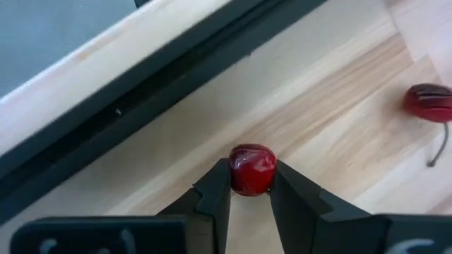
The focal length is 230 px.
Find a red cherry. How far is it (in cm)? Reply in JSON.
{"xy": [251, 157], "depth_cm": 9.5}
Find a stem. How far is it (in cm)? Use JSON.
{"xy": [432, 162], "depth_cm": 13.0}
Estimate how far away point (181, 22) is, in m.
0.104
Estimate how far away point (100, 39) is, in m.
0.102
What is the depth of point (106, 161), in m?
0.107
